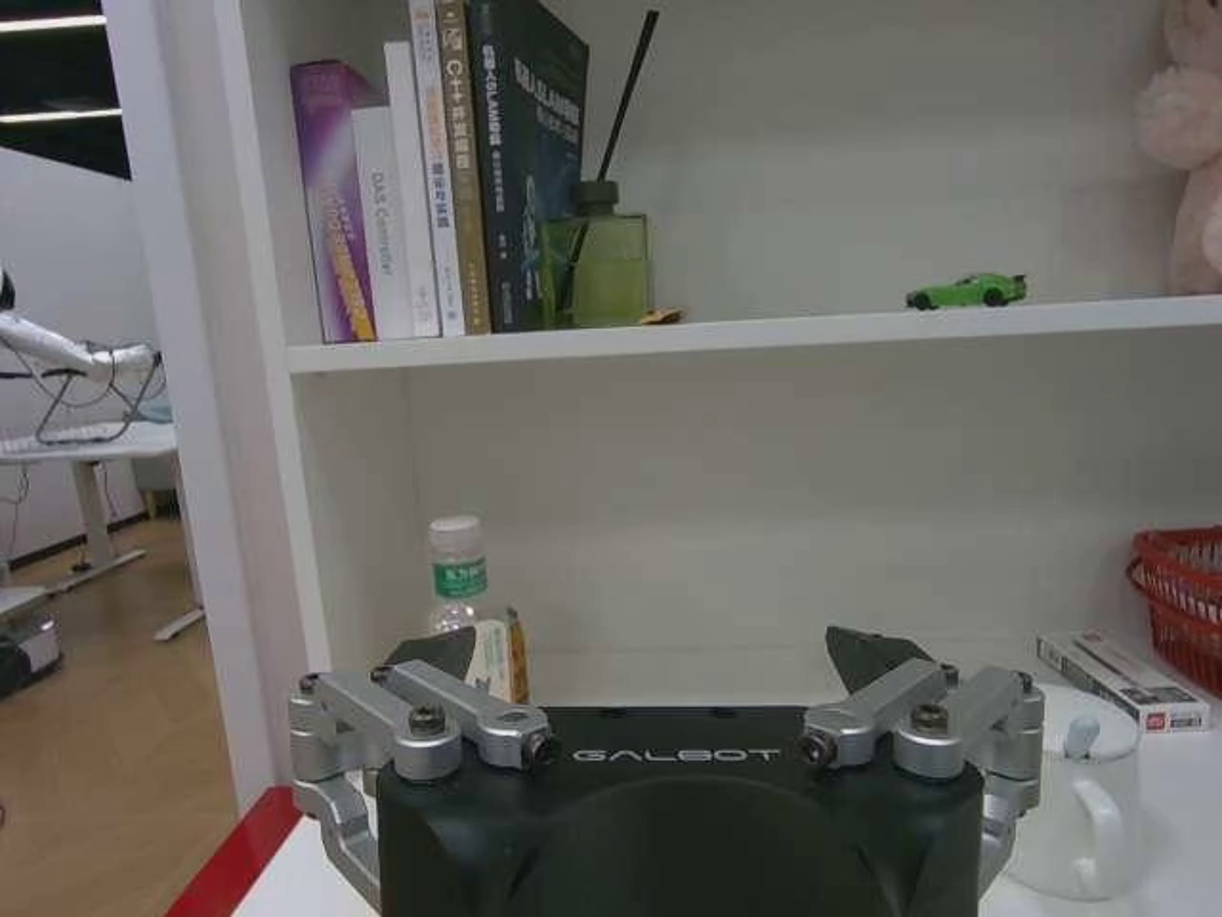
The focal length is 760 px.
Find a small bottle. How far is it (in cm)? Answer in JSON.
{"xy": [596, 277], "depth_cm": 62.2}
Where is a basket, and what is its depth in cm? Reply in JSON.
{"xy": [1177, 568], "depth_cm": 65.8}
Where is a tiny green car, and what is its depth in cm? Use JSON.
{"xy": [990, 291], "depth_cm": 53.6}
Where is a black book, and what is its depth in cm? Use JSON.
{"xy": [531, 65], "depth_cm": 58.5}
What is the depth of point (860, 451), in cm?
75.5
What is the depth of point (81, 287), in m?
4.220
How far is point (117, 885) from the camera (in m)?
1.577
